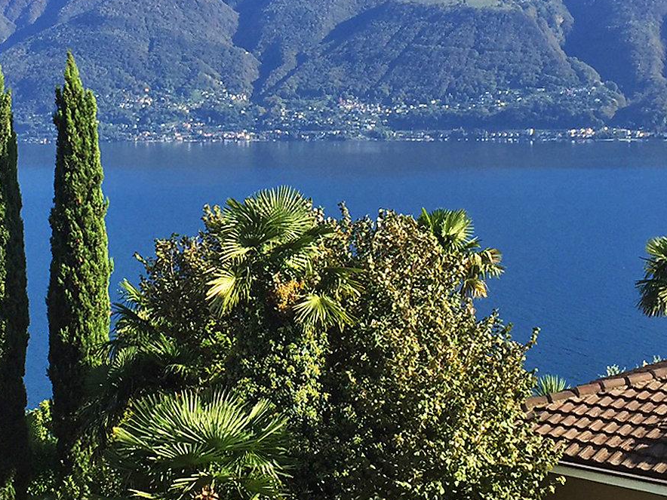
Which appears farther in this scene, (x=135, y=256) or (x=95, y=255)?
(x=95, y=255)

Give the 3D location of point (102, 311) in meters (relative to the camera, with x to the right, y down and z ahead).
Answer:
(-4.10, 1.09, 18.21)

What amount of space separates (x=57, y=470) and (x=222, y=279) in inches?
305

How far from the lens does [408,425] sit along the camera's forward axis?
984 centimetres

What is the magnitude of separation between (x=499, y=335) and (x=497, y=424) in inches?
59.6

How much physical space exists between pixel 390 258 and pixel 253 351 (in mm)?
1775

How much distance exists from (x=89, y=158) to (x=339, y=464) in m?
9.98

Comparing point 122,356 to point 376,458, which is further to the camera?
point 122,356

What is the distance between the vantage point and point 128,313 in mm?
12793

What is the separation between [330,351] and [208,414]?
6.01 feet

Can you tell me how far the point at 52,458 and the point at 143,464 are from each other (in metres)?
9.29

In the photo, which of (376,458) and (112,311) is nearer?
(376,458)

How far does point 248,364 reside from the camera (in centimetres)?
1046

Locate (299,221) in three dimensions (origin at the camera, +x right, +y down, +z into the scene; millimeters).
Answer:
(-380, -307, 11176)

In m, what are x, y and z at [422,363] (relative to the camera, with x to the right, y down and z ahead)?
(0.81, 1.05, 10.08)

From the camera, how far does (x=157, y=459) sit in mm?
8999

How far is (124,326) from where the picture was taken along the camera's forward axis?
44.5 ft

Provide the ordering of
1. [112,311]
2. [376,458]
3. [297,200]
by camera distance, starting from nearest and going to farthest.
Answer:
[376,458] < [297,200] < [112,311]

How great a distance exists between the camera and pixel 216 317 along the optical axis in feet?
35.7

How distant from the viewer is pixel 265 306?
1066cm

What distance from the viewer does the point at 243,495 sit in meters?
9.30

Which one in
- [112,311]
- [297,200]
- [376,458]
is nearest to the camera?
[376,458]

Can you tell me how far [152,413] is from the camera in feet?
30.3
